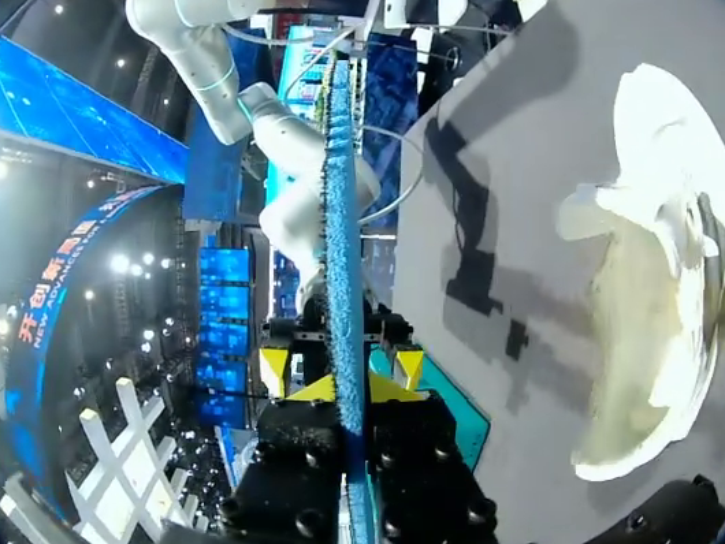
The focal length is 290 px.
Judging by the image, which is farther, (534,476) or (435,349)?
(435,349)

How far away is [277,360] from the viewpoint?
0.191 meters

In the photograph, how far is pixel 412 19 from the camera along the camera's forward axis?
121.8cm

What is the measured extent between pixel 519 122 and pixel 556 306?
0.259m

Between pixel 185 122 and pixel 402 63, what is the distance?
456.3 centimetres

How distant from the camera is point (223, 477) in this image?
5.405 meters

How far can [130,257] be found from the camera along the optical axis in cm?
366.8

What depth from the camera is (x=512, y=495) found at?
0.273 meters

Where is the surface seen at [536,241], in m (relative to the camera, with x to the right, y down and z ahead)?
(0.218, -0.038, 0.314)

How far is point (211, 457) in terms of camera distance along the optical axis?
5.348 meters

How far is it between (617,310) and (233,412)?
23.356 feet

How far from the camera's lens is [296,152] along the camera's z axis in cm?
43.3

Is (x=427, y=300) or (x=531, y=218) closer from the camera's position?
(x=531, y=218)

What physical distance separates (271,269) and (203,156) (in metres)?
3.923

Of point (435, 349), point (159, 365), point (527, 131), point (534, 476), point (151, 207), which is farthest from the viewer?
point (159, 365)

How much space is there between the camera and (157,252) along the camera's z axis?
4.412 metres

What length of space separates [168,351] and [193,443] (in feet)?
7.317

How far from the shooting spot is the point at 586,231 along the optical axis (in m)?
0.108

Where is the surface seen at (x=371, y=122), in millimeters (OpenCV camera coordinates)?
(66, -1210, 2124)

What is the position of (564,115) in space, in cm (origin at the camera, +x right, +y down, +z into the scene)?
(23.5, -18.3, 24.0)

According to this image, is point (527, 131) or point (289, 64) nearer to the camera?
point (527, 131)

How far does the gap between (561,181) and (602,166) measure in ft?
0.214

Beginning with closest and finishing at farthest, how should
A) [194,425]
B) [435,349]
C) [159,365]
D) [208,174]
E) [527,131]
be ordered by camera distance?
[527,131] → [435,349] → [208,174] → [159,365] → [194,425]
